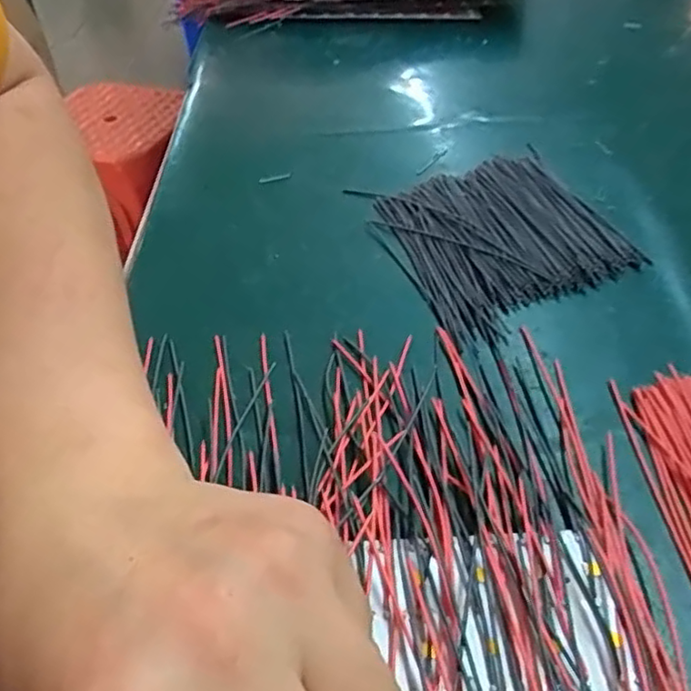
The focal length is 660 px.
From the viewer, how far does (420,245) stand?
369mm

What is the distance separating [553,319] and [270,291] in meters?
0.146

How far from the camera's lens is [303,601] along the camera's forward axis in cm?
14.3

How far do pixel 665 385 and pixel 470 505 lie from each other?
106mm

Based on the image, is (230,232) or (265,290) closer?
(265,290)

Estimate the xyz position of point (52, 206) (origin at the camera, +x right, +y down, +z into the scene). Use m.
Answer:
(-0.107, -0.051, 0.243)

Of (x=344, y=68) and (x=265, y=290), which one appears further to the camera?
(x=344, y=68)

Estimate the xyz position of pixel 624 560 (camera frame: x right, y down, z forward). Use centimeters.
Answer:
(9.6, 7.4, 22.5)

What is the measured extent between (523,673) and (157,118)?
124.4cm

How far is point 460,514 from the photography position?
0.240 meters

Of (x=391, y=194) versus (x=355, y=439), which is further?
(x=391, y=194)

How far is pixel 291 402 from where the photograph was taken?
286 mm

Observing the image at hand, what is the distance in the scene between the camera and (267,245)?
14.92 inches

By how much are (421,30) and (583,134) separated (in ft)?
0.894

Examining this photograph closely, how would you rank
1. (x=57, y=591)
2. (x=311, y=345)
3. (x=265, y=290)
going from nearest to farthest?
(x=57, y=591)
(x=311, y=345)
(x=265, y=290)

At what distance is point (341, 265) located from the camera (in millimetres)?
364

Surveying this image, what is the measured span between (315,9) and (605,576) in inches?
24.37

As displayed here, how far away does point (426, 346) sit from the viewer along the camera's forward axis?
1.013 feet

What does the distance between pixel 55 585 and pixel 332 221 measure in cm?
29.0

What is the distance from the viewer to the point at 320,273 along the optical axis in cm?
35.9

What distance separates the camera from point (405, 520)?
0.779ft

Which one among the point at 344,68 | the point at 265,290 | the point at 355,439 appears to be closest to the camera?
the point at 355,439

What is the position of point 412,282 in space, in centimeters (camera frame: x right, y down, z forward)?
(3.5, -3.3, 34.7)
